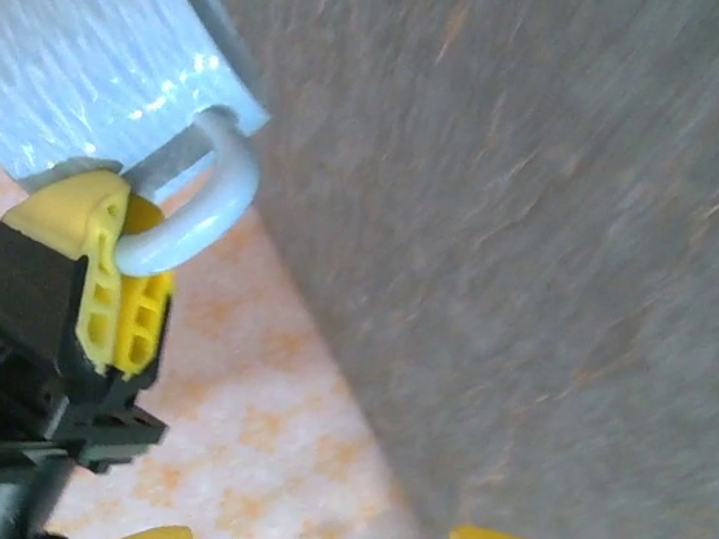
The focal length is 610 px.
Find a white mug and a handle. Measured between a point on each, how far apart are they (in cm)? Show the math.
White mug: at (77, 67), depth ≈ 19.0 cm
Handle: at (150, 252), depth ≈ 20.0 cm
Gap across the image ≈ 6.1 cm
Depth gap = 20.0 − 19.0 = 1.0 cm
Straight-line distance = √(gap across the image² + depth gap²) = √(6.1² + 1.0²) = 6.2 cm
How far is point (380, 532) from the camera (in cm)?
69.8
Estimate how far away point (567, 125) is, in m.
0.290
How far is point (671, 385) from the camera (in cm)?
29.9
